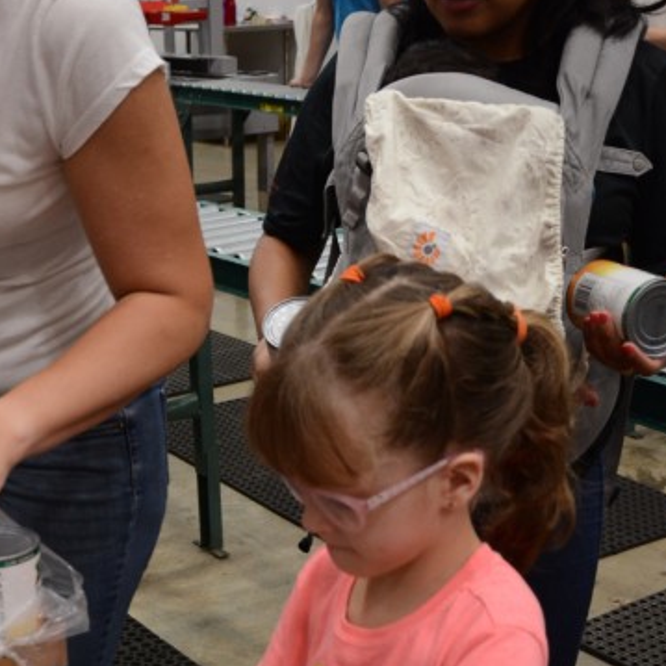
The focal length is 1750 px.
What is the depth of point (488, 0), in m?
1.261
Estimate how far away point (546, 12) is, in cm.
128.2
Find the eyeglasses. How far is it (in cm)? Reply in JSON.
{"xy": [358, 505], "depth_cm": 102.5}
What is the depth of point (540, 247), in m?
1.254
